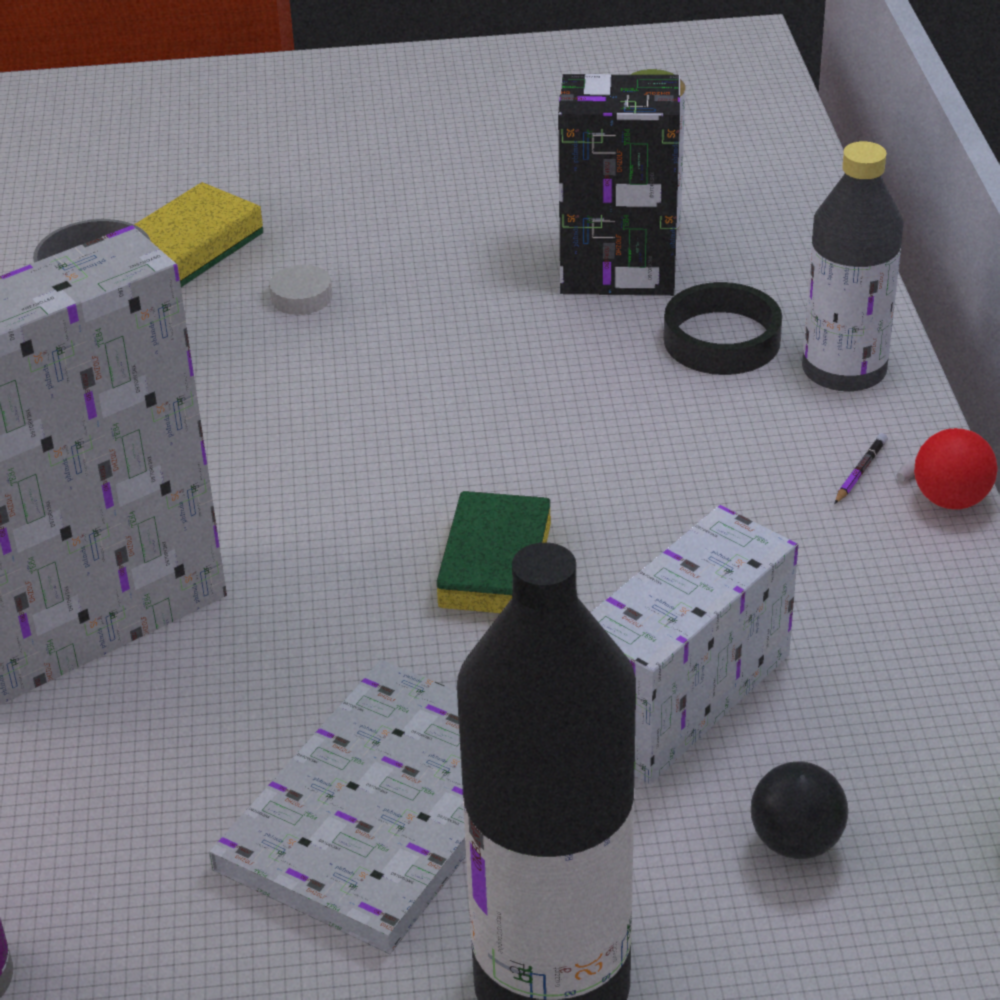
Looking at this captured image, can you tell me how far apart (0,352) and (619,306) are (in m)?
0.610

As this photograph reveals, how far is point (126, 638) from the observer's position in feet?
4.570

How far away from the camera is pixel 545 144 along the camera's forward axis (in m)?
1.879

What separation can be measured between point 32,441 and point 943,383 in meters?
0.701

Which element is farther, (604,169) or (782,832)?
(604,169)

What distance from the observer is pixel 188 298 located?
1.707 meters

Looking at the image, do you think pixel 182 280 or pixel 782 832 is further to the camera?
pixel 182 280

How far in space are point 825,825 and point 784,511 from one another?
0.329m

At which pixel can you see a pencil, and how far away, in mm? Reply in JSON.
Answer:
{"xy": [861, 466], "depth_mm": 1507}

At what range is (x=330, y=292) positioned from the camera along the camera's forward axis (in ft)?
5.565

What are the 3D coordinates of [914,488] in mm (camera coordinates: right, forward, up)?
(295, 1498, 8)

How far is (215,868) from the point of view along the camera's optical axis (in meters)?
1.245

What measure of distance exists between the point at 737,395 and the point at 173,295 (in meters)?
0.495

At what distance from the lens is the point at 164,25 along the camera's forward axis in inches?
87.95

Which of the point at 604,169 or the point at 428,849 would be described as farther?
the point at 604,169

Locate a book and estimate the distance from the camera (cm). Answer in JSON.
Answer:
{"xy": [361, 813], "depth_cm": 125.3}

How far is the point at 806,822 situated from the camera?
3.947ft

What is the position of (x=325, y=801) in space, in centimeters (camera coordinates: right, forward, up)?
(-10.5, 126.1, -18.1)

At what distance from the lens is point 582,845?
1044mm
